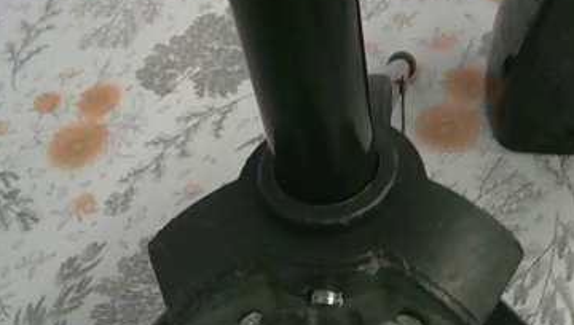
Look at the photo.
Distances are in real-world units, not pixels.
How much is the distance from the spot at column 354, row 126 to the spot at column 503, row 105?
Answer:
11.4 inches
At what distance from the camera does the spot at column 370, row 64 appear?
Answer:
18.4 inches
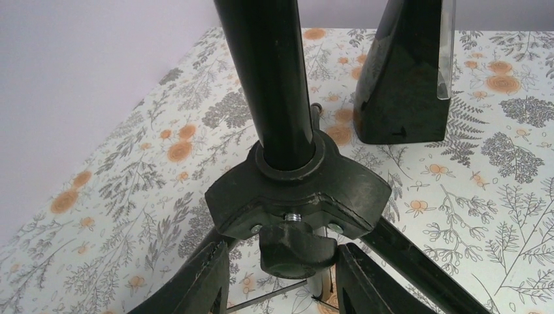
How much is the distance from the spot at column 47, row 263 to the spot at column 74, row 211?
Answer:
2.9 inches
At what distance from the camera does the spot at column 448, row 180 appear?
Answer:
12.8 inches
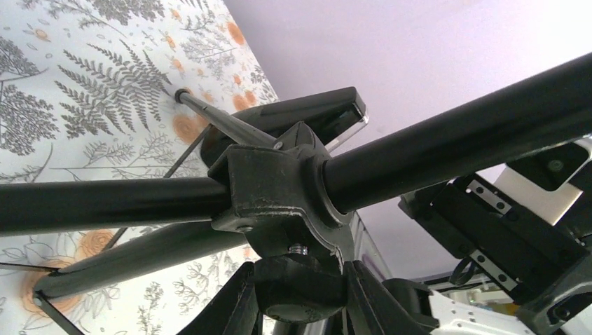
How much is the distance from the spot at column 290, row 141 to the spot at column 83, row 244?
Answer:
8.5 inches
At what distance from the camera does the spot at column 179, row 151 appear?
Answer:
14.1 inches
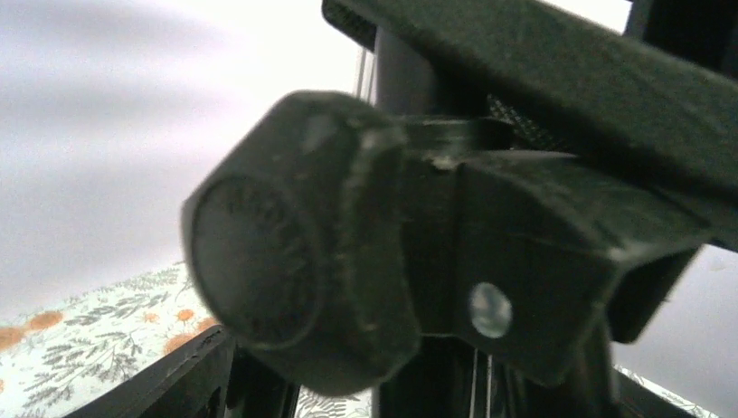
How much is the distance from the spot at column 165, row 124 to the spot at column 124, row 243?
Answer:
6.4 inches
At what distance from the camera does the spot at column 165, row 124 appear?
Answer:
19.2 inches
